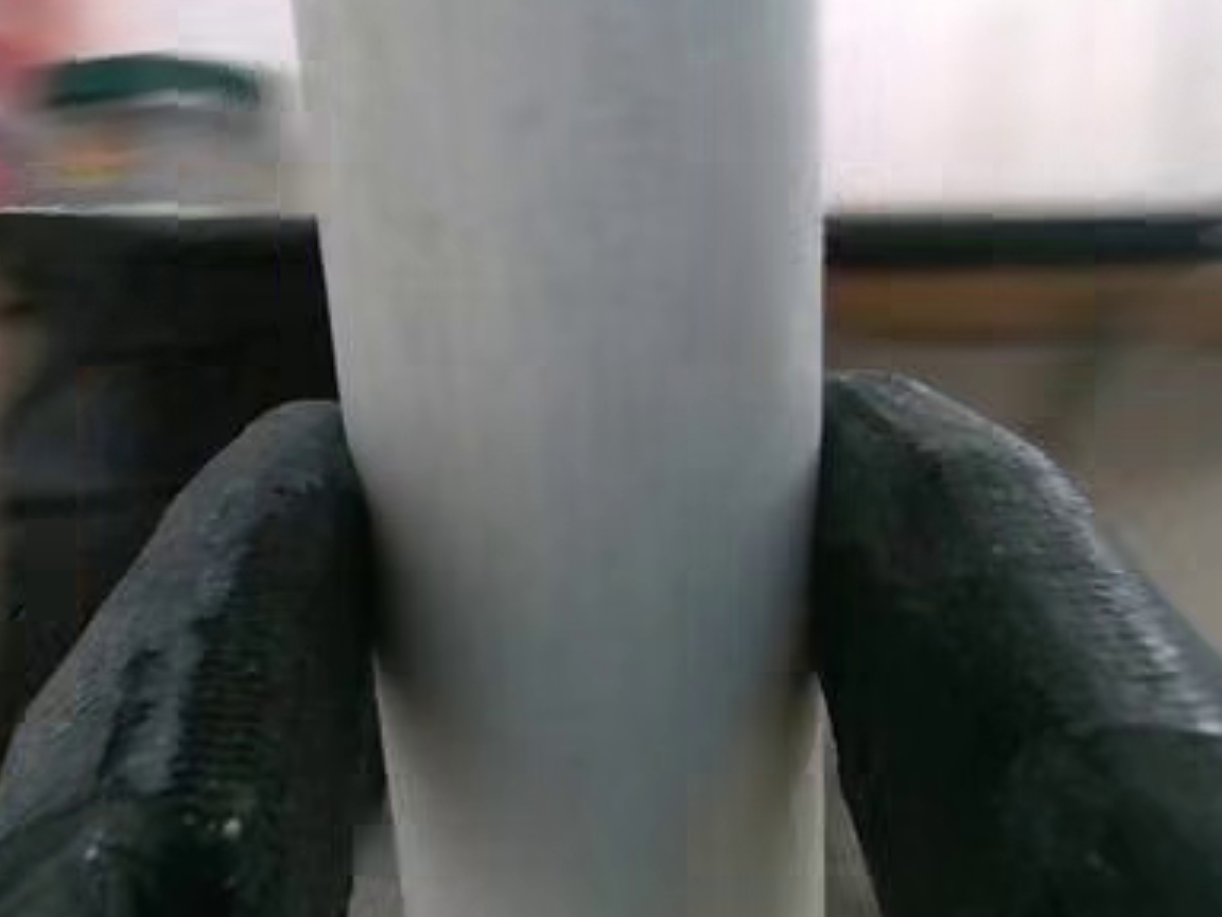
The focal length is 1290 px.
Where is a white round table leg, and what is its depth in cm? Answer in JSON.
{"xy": [564, 189], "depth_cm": 7.5}
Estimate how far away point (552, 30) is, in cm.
7.4
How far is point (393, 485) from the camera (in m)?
0.085
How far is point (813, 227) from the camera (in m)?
0.084
